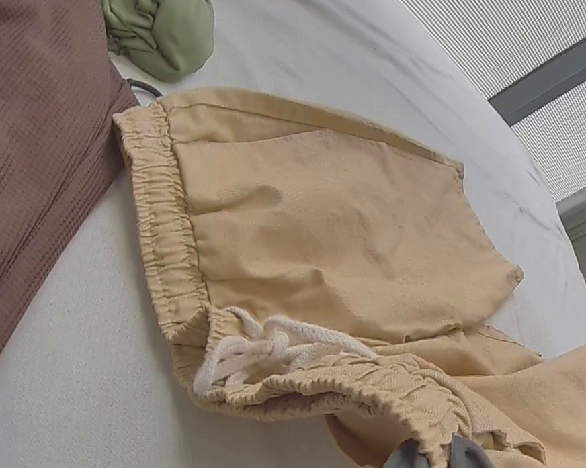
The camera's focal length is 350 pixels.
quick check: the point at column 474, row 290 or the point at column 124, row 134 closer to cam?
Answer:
the point at column 124, row 134
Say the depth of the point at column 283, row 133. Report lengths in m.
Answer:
0.292 m
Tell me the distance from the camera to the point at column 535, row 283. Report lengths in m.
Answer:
0.550 m
